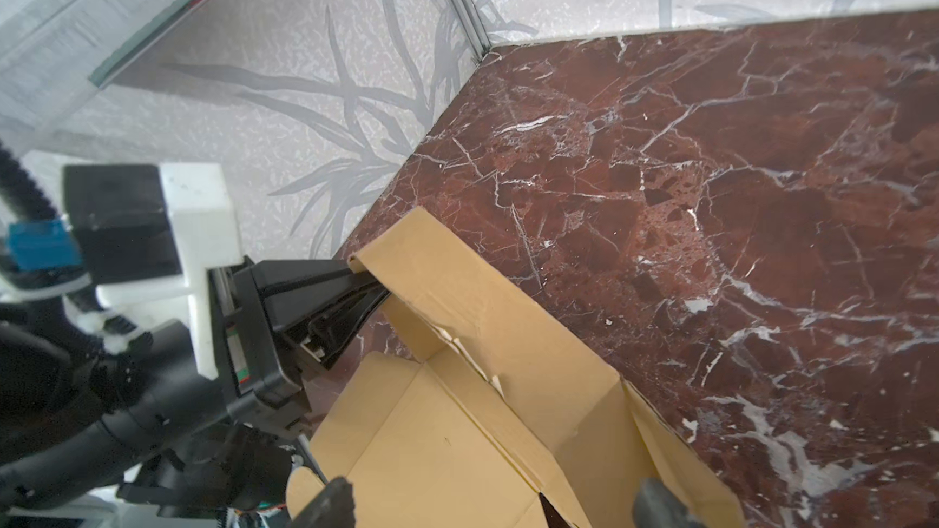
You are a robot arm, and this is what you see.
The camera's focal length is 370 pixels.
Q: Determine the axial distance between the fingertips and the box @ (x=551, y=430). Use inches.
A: Something like 1.8 in.
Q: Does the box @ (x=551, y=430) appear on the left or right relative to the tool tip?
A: For the box @ (x=551, y=430), it's right.
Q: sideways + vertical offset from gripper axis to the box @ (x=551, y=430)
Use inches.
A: It's 1.0 in to the right and 1.1 in down.
